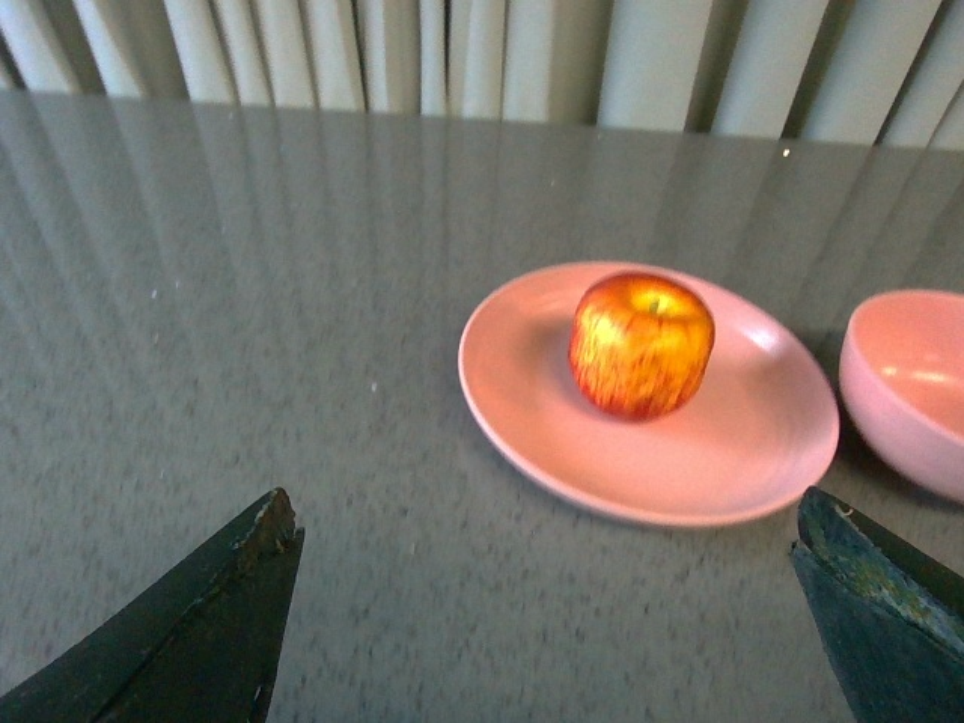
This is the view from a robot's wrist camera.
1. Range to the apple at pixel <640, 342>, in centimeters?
It's roughly 27.2 centimeters from the lens.
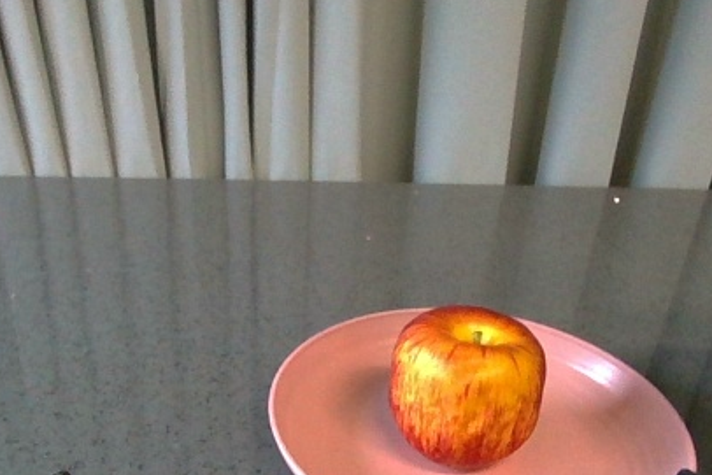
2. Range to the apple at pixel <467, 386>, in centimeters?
It's roughly 29.2 centimeters from the lens.
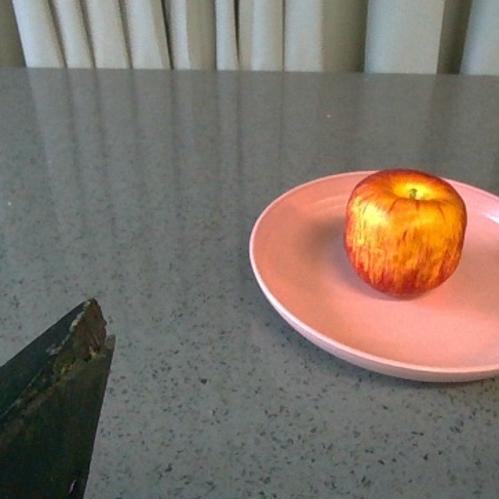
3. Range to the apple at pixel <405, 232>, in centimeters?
It's roughly 29.4 centimeters from the lens.
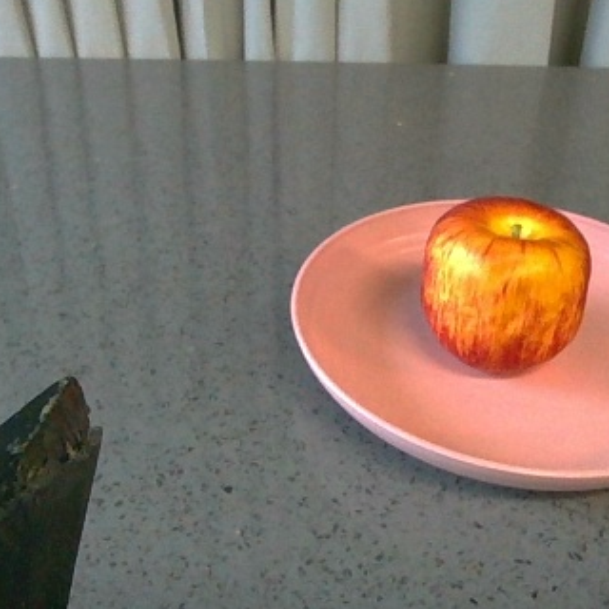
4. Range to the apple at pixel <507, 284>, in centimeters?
It's roughly 29.4 centimeters from the lens.
